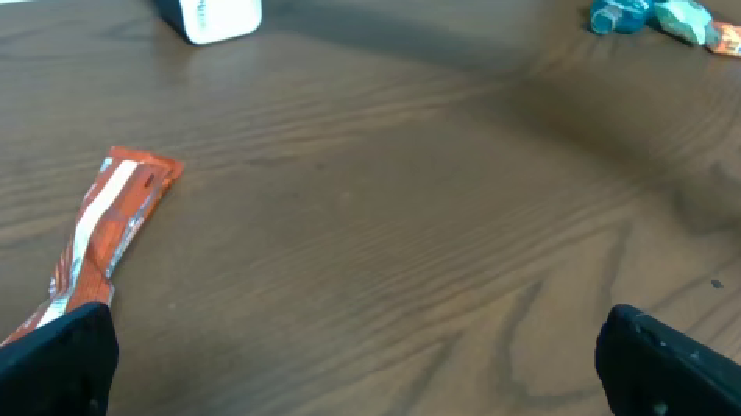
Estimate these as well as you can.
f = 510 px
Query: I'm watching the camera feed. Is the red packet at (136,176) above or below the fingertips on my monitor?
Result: Above
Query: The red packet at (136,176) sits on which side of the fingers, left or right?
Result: Left
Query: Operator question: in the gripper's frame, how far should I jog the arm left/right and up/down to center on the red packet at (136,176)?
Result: Left by 0.152m; down by 0.099m
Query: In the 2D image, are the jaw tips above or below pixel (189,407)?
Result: Above
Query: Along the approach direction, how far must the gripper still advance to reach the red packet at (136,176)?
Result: 0.241m
